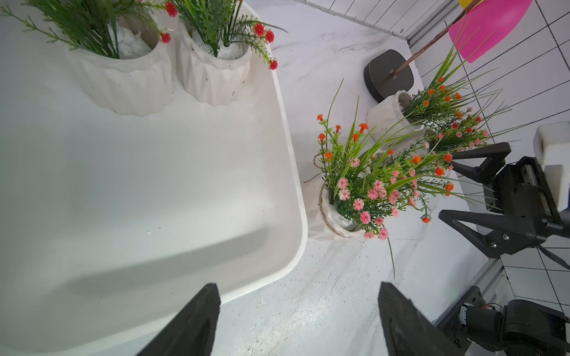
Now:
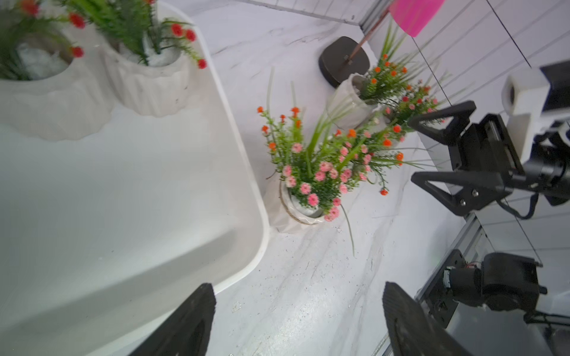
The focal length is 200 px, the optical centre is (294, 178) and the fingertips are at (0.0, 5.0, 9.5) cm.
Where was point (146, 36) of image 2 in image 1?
[223, 30]
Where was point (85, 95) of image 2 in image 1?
[159, 78]
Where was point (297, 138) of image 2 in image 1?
[355, 153]
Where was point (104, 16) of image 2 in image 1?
[197, 8]
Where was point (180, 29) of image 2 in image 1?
[262, 29]
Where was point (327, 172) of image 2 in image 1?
[378, 192]
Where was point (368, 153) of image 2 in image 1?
[415, 177]
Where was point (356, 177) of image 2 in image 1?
[403, 200]
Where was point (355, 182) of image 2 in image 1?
[402, 205]
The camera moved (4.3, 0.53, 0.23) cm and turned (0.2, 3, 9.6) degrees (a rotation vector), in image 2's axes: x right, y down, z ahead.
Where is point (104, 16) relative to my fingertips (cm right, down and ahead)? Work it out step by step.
Same point in image 1: (197, 8)
Lens distortion: small
With the camera's turn undone = (197, 8) rotated by (-0.2, -3, -9.6) degrees = (156, 24)
Disparity in x = 156 − 104 = 52 px
Pixels from centre = 156 − 294 = -138 px
Depth = (focal length × move right − pixels from centre × move ahead) / disparity = (200 × 4.3 − (-138) × 0.23) / 52 = (860 − (-31.74)) / 52 = 891.74 / 52 = 17.1 cm
Right of the camera ≈ -16.4 cm
Down from the camera ≈ -13.0 cm
From the fingertips = (right, down, depth) − fingertips = (-16.4, -13.0, 17.1) − (0.0, 5.0, 9.5) = (-16.4, -18.0, 7.6) cm
Would closing now pinch that exact spot? no
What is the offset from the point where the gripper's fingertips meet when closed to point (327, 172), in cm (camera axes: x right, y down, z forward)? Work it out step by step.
Same point in image 1: (378, 192)
Lens distortion: small
With the camera's turn undone = (378, 192) rotated by (-0.2, -3, -9.6) degrees = (367, 179)
Disparity in x = 367 − 327 = 40 px
Pixels from centre = 367 − 294 = 73 px
Depth = (focal length × move right − pixels from centre × move ahead) / disparity = (200 × 4.3 − 73 × 0.23) / 40 = (860 − 16.79) / 40 = 843.21 / 40 = 21.1 cm
Right of the camera = (x − centre x) × depth / focal length = (327 − 294) × 21.1 / 200 = 3.5 cm
Down from the camera = (y − centre y) × depth / focal length = (172 − 178) × 21.1 / 200 = -0.6 cm
From the fingertips = (right, down, depth) − fingertips = (3.5, -0.6, 21.1) − (0.0, 5.0, 9.5) = (3.5, -5.6, 11.6) cm
Would closing now pinch that exact spot? no
